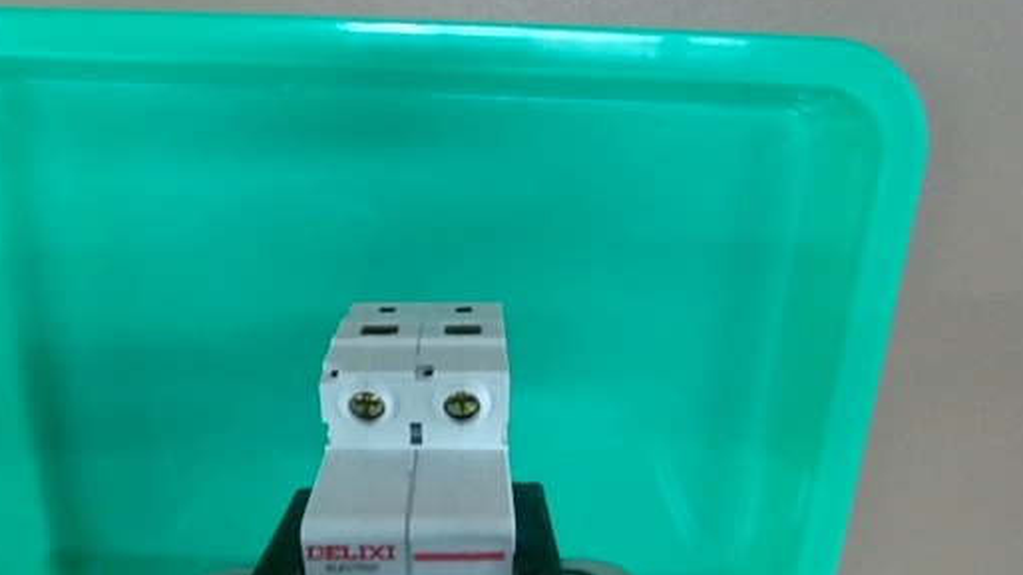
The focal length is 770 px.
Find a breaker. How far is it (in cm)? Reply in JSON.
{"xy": [409, 532], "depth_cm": 12.8}
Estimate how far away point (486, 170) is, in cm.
26.4
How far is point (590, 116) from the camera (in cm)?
25.8
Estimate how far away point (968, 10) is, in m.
0.248
